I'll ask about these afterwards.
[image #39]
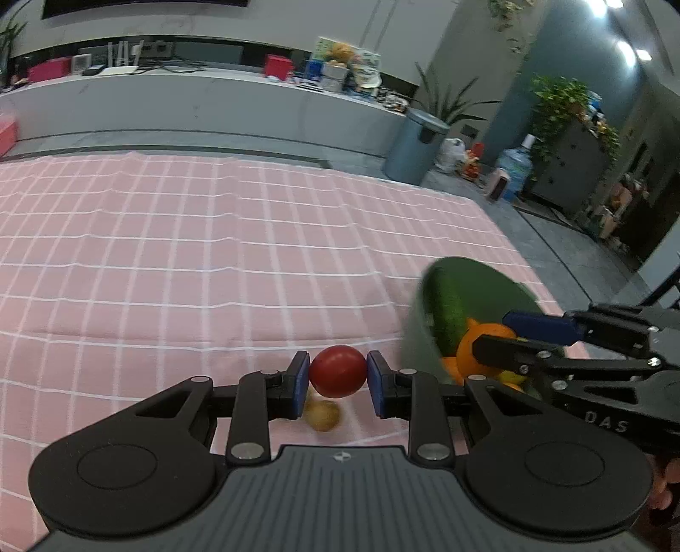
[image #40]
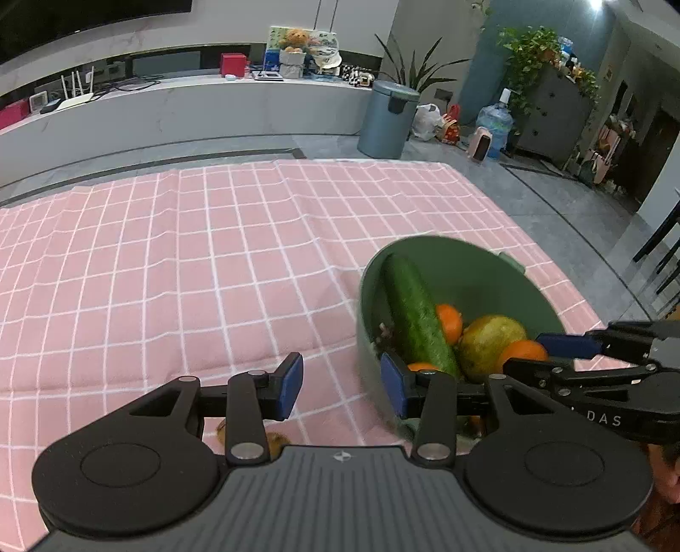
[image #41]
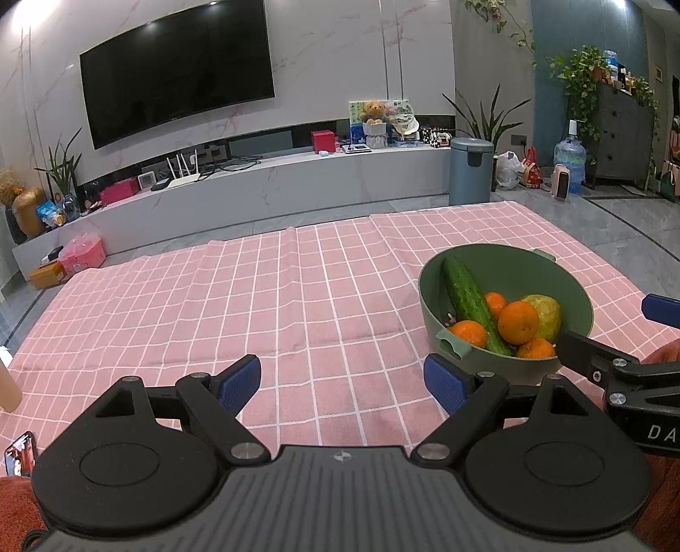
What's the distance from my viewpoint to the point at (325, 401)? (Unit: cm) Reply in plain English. It's about 30.5 cm away.
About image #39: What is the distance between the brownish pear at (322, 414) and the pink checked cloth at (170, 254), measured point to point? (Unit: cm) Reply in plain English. It comes to 22.9 cm.
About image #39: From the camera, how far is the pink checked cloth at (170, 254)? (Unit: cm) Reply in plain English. It's about 30.7 cm away.
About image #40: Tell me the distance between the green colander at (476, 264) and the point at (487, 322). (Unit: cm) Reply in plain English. roughly 6.5 cm
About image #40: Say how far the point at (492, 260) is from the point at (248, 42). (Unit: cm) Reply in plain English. Just about 172.4 cm.
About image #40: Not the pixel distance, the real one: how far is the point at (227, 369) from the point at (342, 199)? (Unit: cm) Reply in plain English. 29.6 cm or so.
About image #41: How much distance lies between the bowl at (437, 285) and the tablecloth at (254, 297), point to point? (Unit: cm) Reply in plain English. Approximately 26.5 cm.
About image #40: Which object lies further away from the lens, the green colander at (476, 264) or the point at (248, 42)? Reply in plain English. The more distant is the point at (248, 42).
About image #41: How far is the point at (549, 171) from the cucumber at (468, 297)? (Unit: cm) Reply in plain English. Looks like 252.5 cm.
